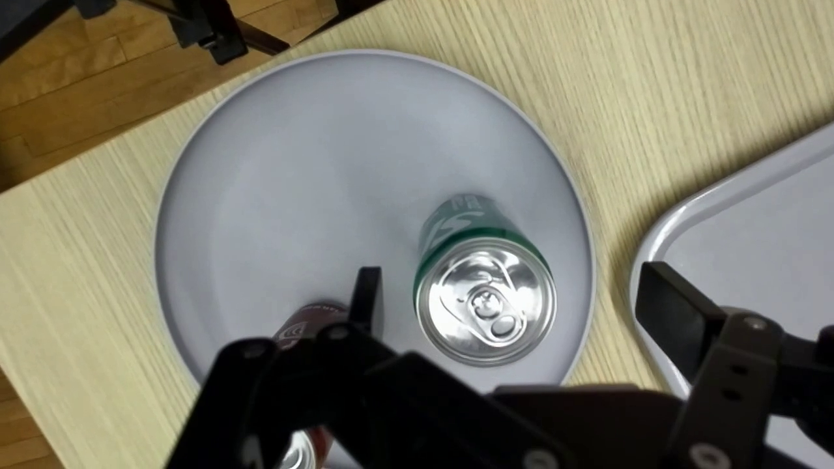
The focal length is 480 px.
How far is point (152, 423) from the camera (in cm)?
33.5
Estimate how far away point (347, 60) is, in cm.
26.3
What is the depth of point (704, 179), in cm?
27.0
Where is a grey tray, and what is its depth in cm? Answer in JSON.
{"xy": [743, 238], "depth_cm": 27.2}
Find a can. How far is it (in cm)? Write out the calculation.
Position in the image: (485, 288)
Edges: (424, 333), (528, 239)
Apparent span = sqrt((528 - 424)^2 + (333 - 239)^2) = 140 px
Real span: about 5.5 cm
Depth = focal length * real span / apparent span = 480 * 5.5 / 140 = 18.9 cm
